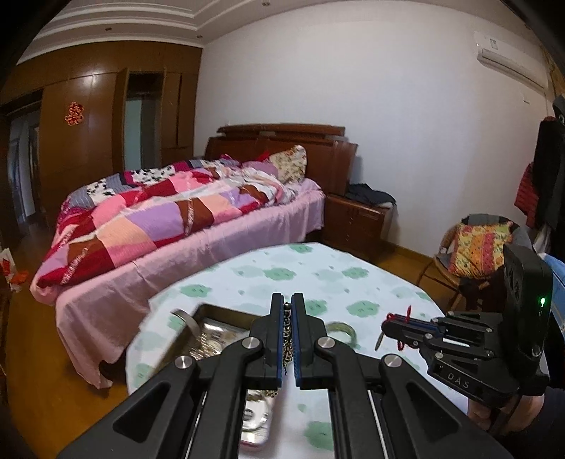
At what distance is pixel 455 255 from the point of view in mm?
952

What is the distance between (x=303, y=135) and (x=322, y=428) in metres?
2.181

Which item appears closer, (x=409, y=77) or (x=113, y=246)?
(x=113, y=246)

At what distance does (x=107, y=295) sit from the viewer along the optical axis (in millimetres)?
589

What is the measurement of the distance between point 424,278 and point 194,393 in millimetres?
1606

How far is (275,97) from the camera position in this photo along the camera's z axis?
83.07 inches

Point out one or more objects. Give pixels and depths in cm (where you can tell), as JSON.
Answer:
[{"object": "wicker chair", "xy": [447, 241], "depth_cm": 107.5}, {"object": "beaded chain necklace", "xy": [288, 335]}]

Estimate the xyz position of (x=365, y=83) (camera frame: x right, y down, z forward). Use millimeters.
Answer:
(753, -1493, 1522)

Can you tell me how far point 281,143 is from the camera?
2.039 meters

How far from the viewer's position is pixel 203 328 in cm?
33.0

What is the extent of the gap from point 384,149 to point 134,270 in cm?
200.2

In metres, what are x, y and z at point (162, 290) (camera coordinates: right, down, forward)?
(-0.511, 0.195, 0.794)

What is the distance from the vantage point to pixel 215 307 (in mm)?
333

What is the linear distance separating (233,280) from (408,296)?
39.8 centimetres

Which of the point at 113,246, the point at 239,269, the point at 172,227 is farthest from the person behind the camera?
the point at 172,227

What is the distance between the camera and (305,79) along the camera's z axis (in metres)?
1.837

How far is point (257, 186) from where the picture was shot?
1474 millimetres

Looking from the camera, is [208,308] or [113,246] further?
[113,246]
